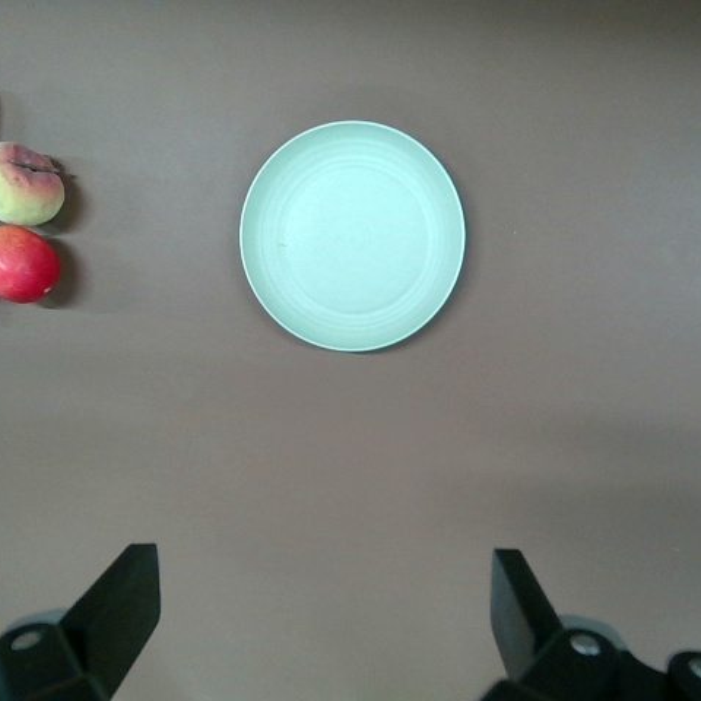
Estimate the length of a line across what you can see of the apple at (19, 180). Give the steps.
True size ≈ 7.5 cm
Edges: (0, 219), (33, 152)
Size in pixels = √((33 - 0)² + (219 - 152)²) = 75 px
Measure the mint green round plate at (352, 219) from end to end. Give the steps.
True size ≈ 23.0 cm
Edges: (352, 121), (352, 351)
Size in pixels = 351 - 121 = 230 px
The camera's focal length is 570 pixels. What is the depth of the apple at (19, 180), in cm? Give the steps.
Distance = focal length × true size / size in pixels = 570 × 7.5 / 75 = 57.0 cm
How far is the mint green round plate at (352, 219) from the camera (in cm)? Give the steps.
Distance = focal length × true size / size in pixels = 570 × 23.0 / 230 = 57.0 cm
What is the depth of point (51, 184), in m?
0.57
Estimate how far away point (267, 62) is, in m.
0.57
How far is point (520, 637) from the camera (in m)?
0.12
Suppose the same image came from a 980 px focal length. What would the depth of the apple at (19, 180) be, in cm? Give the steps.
Distance = focal length × true size / size in pixels = 980 × 7.5 / 75 = 98.0 cm
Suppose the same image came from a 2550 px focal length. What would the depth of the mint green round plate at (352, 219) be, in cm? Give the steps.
Distance = focal length × true size / size in pixels = 2550 × 23.0 / 230 = 255.0 cm
